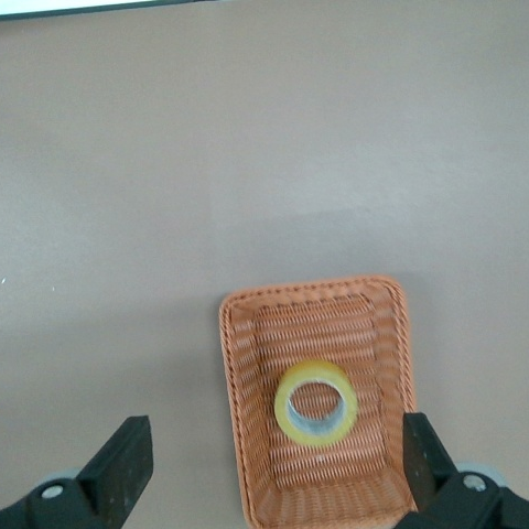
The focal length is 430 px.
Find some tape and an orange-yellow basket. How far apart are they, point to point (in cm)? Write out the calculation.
Tape: pixel (311, 432), depth ≈ 59.1 cm
Orange-yellow basket: pixel (348, 322), depth ≈ 61.1 cm
Offset in the image plane ≈ 16.0 cm
Depth offset = 61.1 − 59.1 = 2.0 cm
Straight-line distance = √(offset in the image plane² + depth offset²) = √(16.0² + 2.0²) = 16.1 cm
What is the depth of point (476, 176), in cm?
59.8
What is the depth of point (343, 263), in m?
0.608
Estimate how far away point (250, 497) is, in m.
0.578
